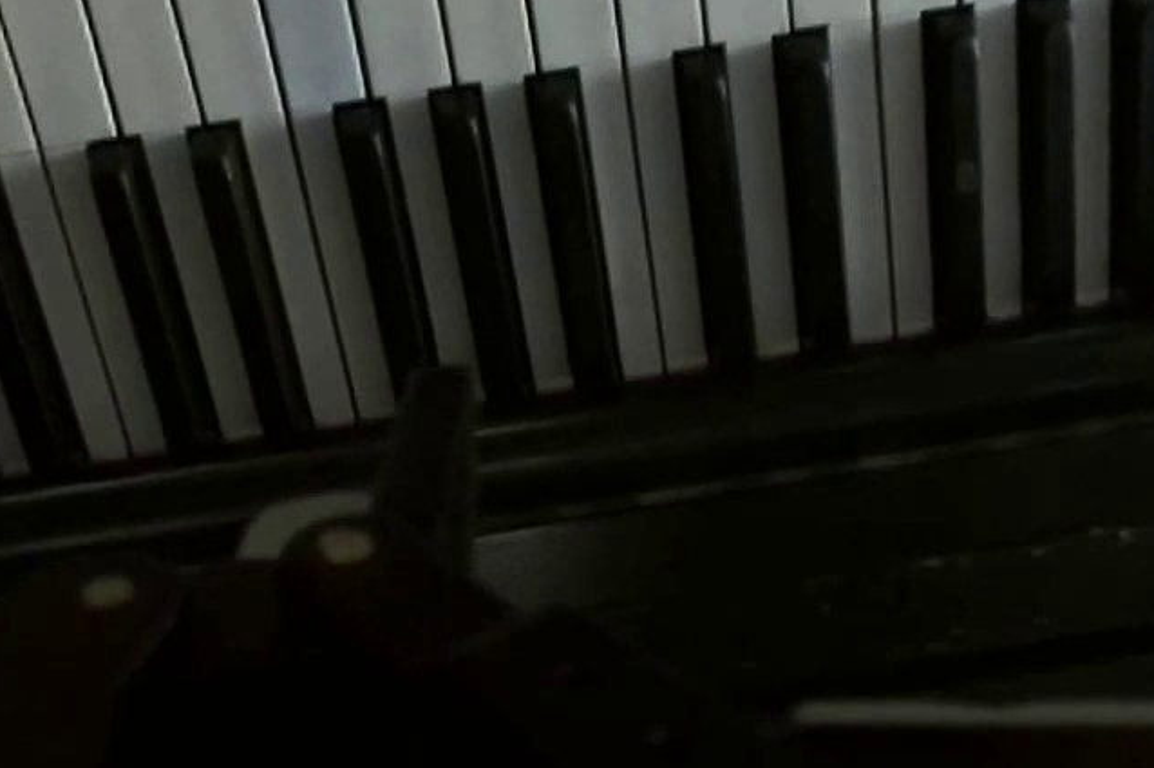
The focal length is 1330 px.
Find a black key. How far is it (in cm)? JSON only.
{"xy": [556, 87], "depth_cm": 36.7}
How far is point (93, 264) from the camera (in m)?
0.38
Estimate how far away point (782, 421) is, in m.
0.38
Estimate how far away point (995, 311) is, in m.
0.40
